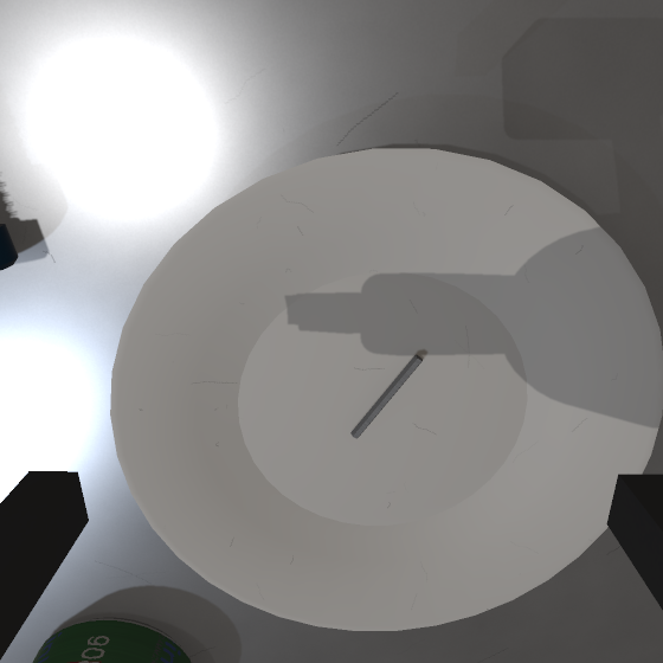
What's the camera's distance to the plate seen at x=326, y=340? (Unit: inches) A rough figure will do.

It's 8 in away.

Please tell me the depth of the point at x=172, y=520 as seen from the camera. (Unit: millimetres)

The depth is 226 mm.

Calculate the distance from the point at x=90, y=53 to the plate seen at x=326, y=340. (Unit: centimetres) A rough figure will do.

I get 13 cm.

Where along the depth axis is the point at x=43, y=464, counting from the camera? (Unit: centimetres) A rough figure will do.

24 cm or so.

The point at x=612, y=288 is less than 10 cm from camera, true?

No.

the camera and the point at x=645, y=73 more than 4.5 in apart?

Yes.

